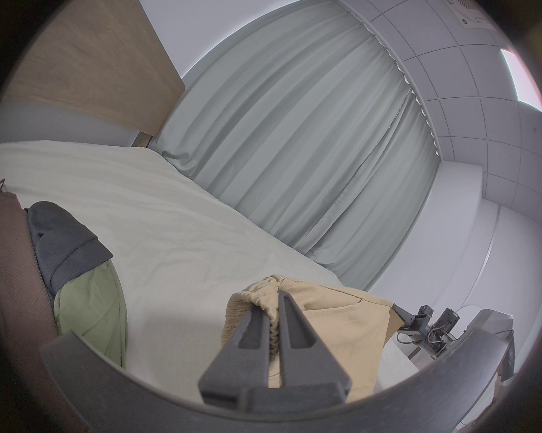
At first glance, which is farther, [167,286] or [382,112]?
[382,112]

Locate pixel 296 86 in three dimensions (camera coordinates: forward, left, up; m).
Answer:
(0.851, -0.191, 0.965)

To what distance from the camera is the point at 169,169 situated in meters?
0.70

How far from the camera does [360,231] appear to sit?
1352 mm

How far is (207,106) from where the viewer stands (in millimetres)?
752

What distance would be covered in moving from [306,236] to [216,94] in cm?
127.0

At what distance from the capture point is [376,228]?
141.1 cm

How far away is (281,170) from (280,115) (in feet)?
1.27

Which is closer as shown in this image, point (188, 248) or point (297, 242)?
point (188, 248)

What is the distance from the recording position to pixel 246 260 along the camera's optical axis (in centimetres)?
49.0

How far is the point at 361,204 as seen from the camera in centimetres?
125.4

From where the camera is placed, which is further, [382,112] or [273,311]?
[382,112]

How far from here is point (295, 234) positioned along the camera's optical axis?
1.25m

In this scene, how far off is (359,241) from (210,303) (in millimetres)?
1586

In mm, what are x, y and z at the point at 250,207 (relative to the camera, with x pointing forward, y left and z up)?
(1069, 152, 68)

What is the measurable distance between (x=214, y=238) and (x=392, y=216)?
1.87 meters

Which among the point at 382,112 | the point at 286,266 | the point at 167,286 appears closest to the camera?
the point at 167,286

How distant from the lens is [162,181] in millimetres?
516

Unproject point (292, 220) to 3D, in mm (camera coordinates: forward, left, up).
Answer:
(1197, -180, -32)

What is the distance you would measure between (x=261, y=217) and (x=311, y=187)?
459 millimetres

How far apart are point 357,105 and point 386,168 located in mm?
674

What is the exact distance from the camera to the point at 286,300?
0.244 ft

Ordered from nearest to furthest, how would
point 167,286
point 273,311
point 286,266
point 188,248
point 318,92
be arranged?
point 273,311 → point 167,286 → point 188,248 → point 286,266 → point 318,92
